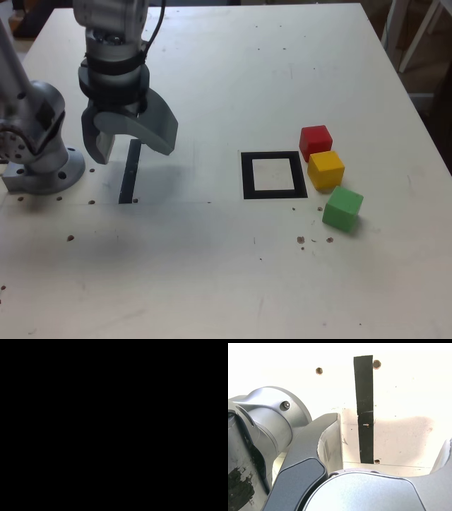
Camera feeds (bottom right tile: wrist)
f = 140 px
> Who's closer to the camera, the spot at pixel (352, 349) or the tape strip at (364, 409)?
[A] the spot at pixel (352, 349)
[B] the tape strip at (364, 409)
A
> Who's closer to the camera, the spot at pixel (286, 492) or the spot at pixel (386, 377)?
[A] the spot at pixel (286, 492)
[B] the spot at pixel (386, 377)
A
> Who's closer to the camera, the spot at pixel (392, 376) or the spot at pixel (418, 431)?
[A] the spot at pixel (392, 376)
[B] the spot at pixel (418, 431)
A
